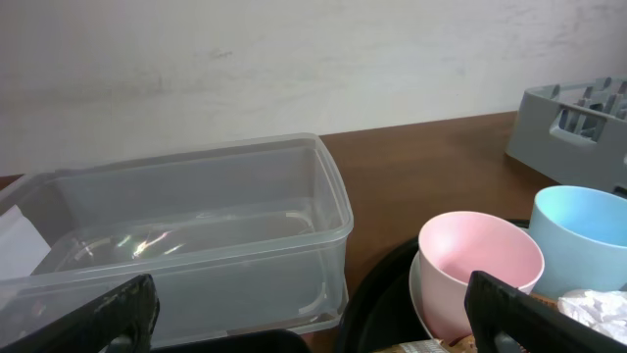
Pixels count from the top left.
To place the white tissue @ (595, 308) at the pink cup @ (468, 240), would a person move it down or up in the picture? up
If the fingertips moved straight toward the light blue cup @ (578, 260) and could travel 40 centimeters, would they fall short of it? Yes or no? no
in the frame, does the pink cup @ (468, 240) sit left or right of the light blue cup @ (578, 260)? left
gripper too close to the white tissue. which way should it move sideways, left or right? left
